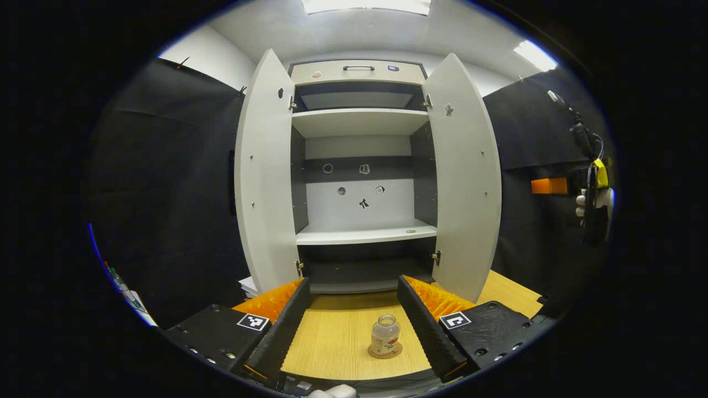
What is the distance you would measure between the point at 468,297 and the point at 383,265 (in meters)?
0.39

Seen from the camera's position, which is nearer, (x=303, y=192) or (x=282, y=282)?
(x=282, y=282)

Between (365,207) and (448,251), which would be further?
(365,207)

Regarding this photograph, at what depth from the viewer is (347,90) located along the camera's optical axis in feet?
1.79

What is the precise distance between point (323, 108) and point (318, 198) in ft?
1.54

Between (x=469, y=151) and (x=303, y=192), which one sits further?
(x=303, y=192)

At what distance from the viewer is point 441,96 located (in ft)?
1.27

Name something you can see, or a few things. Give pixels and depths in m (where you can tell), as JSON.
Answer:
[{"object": "cabinet shelves", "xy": [365, 235], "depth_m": 0.536}, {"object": "clear lidless bottle", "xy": [385, 336]}, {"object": "grey cabinet", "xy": [359, 182], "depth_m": 0.745}]

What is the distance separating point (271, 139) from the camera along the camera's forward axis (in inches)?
14.28

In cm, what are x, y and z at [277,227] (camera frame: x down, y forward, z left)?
(7.3, 39.2, 18.2)

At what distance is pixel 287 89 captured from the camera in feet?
1.36

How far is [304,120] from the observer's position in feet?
1.70

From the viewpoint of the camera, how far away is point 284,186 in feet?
1.48

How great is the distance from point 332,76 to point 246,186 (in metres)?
0.51

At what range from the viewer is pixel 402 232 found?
0.54 meters

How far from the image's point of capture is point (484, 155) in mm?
284

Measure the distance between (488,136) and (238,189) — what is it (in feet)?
1.58

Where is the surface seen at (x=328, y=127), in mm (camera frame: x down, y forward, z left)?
(-311, 604, 93)
